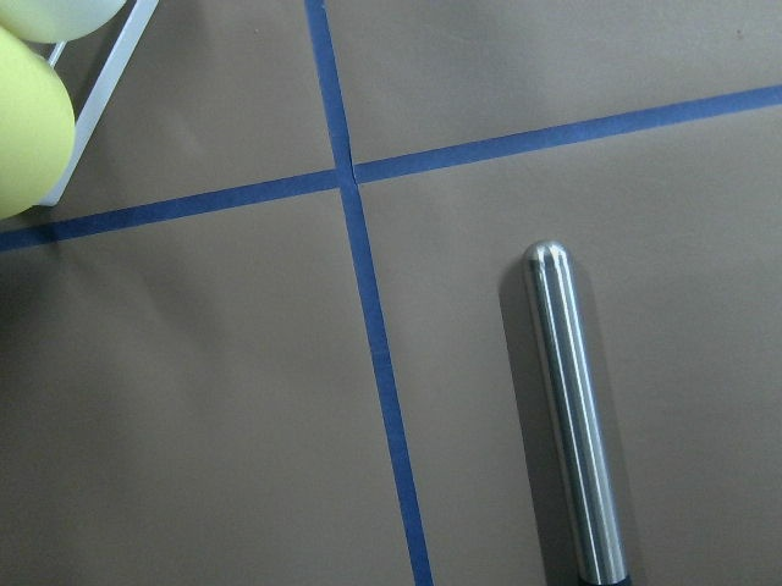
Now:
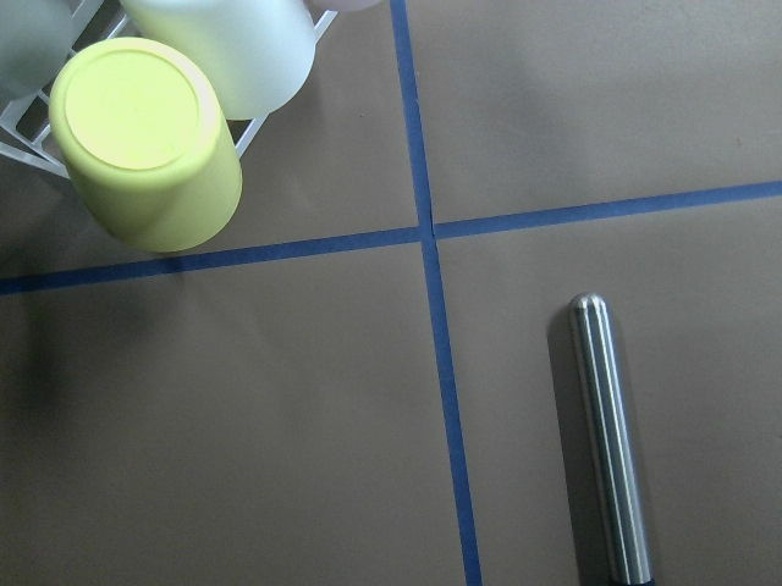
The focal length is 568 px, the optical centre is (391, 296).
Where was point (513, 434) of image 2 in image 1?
[462, 412]
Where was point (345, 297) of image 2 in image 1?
[252, 261]
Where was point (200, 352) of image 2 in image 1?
[88, 334]
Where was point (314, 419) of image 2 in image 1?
[227, 406]
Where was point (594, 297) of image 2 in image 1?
[552, 246]
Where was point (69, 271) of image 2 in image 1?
out of view
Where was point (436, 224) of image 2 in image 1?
[357, 164]
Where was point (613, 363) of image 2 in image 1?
[577, 325]
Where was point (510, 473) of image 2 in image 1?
[460, 457]
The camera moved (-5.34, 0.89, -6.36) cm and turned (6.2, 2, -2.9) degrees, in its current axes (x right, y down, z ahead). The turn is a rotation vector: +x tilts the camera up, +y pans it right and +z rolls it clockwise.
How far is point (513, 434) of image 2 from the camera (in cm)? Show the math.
Match in image 1: (462, 412)
Lens distortion: small
Without the rotation = (462, 412) rotated by (-6.2, -2, 2.9) degrees = (436, 480)
Shift in x = 436 − 513 = -77 px
Pixels from centre = 436 − 391 = 45 px
Depth = (focal length × move right − pixels from centre × move ahead) / shift = (568 × (-5.34) − 45 × (-6.36)) / (-77) = (-3033.12 − (-286.2)) / (-77) = -2746.92 / (-77) = 35.7 cm
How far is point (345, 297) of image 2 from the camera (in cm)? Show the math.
Match in image 1: (252, 261)
Lens distortion: small
Without the rotation = (252, 261) rotated by (-6.2, -2, 2.9) degrees = (231, 315)
Shift in x = 231 − 345 = -114 px
Pixels from centre = 231 − 391 = -160 px
Depth = (focal length × move right − pixels from centre × move ahead) / shift = (568 × (-5.34) − (-160) × (-6.36)) / (-114) = (-3033.12 − 1017.6) / (-114) = -4050.72 / (-114) = 35.5 cm
